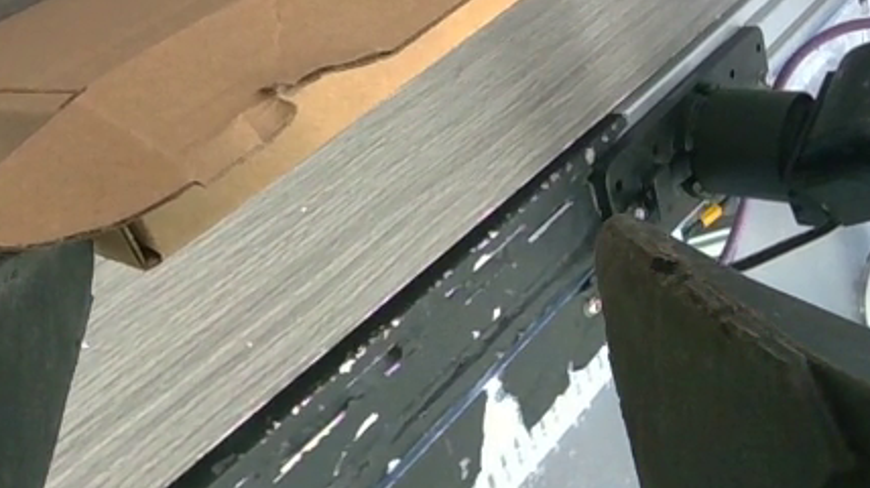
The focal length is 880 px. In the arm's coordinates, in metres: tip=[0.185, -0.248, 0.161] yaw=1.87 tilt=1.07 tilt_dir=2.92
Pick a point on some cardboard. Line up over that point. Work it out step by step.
Cardboard: at (131, 104)
Spot straight below the gripper: (6, 171)
Offset right in the image ≈ -0.035 m, after correcting for the viewing angle (in raw pixels, the point is right of the landing spot)
Offset up in the image ≈ 0.019 m
Image right, in the arm's axes = (cos(yaw), sin(yaw)) = (cos(1.87), sin(1.87)) = (-0.295, 0.956)
Image up, in the arm's axes = (-sin(yaw), cos(yaw)) = (-0.956, -0.295)
Move = offset right × image right + offset up × image up = -0.035 × (-0.295, 0.956) + 0.019 × (-0.956, -0.295) = (-0.008, -0.039) m
Target = tip + move = (0.185, -0.248) + (-0.008, -0.039) = (0.177, -0.287) m
Distance to move = √((-0.008)² + (-0.039)²) = 0.040 m
Already lined up (within 0.02 m)? 0.040 ≥ 0.02, so no
